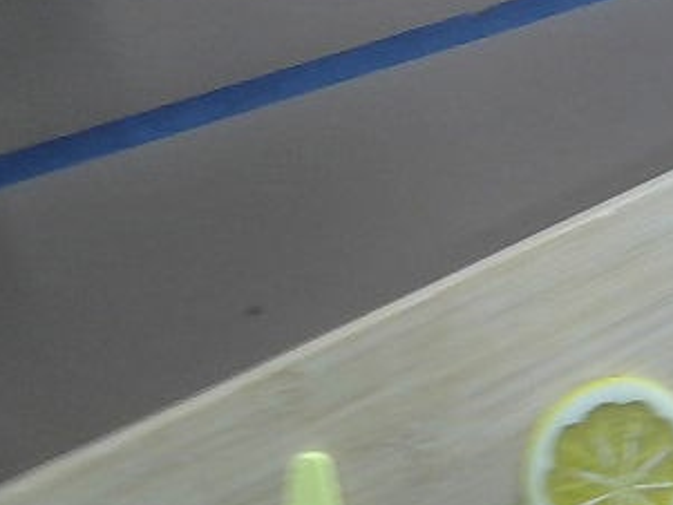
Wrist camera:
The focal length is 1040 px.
* **point [124, 54]–point [582, 204] distance (mm):** 158
* **depth at point [671, 226] (mm):** 334
* **point [582, 204] camera depth (mm):** 345
* **point [148, 389] to point [667, 300] dist (mm):** 169
* **point [124, 54] camera distance (mm):** 337
* **camera-to-point [394, 316] distance (mm):** 329
* **point [148, 389] depth (mm):** 338
* **range to point [667, 300] (mm):** 334
